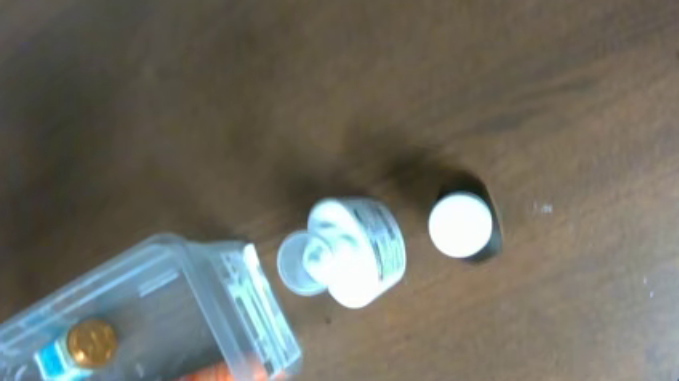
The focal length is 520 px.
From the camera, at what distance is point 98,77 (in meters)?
0.46

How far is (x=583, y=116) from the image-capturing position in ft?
1.08

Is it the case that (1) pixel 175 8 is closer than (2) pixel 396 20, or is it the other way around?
(2) pixel 396 20

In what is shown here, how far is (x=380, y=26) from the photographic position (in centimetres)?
37.5

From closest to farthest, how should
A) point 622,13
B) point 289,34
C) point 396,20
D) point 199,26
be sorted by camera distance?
point 622,13, point 396,20, point 289,34, point 199,26

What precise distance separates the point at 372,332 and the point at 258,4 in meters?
0.26

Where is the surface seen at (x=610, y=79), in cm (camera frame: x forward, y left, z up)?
(32.3, -17.4, 7.1)

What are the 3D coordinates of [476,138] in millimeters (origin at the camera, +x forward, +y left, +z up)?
(352, -94, 35)

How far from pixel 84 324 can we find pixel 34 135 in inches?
6.96

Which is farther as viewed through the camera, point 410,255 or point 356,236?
point 410,255

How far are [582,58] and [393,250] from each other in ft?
0.57

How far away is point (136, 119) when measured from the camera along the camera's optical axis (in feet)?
1.46

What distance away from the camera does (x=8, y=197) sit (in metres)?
0.50

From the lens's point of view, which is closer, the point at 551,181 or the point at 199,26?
the point at 551,181

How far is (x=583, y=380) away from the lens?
0.33 m

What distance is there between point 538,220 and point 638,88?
0.10 metres

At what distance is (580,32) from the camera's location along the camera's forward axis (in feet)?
1.08

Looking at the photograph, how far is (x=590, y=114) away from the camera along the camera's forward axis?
327 millimetres

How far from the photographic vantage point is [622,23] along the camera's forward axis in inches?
12.62

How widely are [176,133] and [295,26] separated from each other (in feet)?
0.42

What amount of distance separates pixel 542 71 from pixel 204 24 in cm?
25.8

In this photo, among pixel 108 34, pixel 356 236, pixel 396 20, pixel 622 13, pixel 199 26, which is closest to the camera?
pixel 356 236

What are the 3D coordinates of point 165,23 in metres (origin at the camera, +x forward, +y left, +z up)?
(0.436, 0.137, 0.133)
